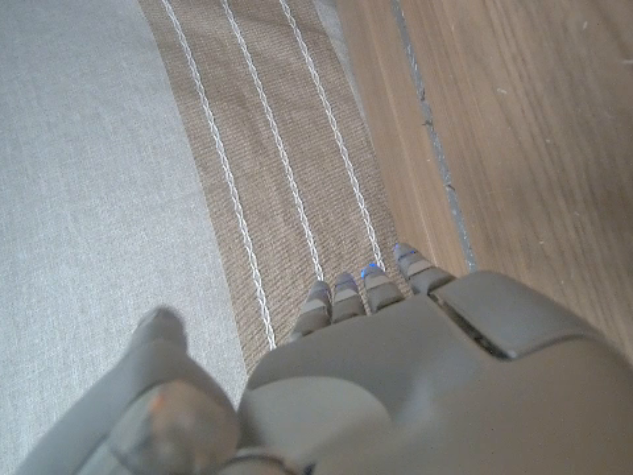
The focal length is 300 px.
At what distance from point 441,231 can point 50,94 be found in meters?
0.77

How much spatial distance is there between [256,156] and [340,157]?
0.16 metres

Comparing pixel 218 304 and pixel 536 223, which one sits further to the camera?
pixel 218 304

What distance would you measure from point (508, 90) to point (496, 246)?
0.315ft

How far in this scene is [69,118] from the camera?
24.13 inches

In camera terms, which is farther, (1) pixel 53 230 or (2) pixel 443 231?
(1) pixel 53 230

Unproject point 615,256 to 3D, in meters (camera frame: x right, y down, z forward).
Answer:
(0.126, 0.007, 0.116)

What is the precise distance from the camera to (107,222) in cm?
56.6

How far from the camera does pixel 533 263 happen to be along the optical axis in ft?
0.55

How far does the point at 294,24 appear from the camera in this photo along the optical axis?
23.37 inches

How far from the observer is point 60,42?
2.120 feet

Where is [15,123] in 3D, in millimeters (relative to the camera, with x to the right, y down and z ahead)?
(-581, -203, 622)

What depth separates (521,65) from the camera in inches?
5.66

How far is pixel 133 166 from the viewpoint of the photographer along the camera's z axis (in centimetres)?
58.0

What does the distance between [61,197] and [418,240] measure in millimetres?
644

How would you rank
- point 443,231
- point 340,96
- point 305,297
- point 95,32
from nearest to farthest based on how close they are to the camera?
point 443,231 → point 305,297 → point 340,96 → point 95,32

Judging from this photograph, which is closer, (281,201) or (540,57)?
(540,57)

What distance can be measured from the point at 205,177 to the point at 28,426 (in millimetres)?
475

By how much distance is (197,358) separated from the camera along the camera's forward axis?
50.7 cm

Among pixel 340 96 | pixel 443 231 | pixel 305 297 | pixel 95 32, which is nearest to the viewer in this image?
pixel 443 231

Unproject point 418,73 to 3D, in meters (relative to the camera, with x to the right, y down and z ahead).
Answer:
(0.095, -0.139, 0.269)

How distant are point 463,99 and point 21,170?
2.522 feet

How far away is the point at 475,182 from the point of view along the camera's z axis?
214 millimetres
